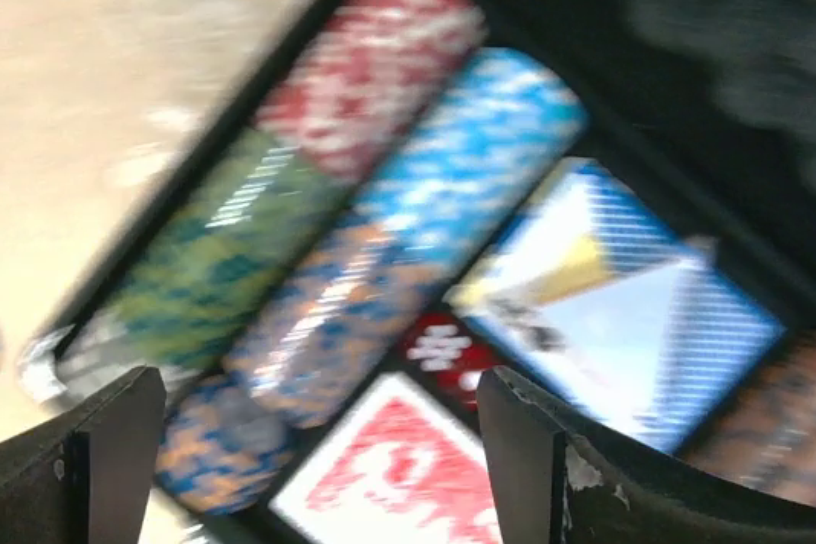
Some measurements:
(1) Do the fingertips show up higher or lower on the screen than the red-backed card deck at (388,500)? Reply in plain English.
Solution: In the image, the fingertips appear higher than the red-backed card deck at (388,500).
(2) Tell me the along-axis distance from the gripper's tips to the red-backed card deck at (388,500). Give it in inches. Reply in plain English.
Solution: The red-backed card deck at (388,500) lies ahead of the gripper tips, along the gripper axis, by 0.5 in.
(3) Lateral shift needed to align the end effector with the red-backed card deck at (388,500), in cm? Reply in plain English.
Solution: The left-right offset of the red-backed card deck at (388,500) with respect to the end effector is 2.4 cm right.
